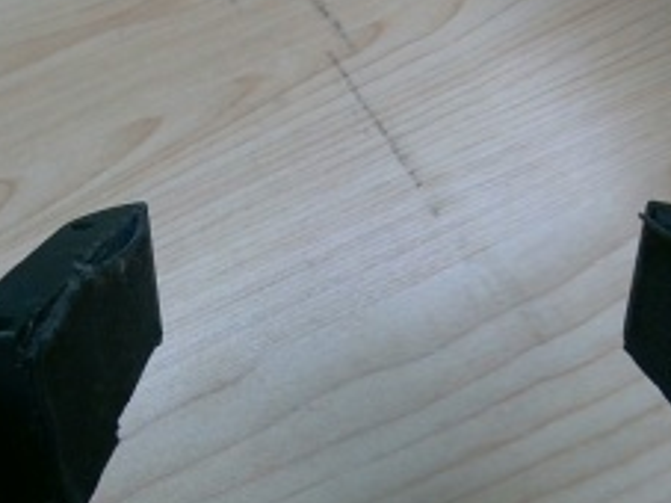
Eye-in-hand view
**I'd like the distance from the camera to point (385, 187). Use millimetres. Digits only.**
191

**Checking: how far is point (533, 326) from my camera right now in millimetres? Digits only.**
165

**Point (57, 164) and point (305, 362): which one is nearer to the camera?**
point (305, 362)

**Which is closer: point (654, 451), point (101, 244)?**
point (101, 244)

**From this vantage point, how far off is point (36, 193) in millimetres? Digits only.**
205

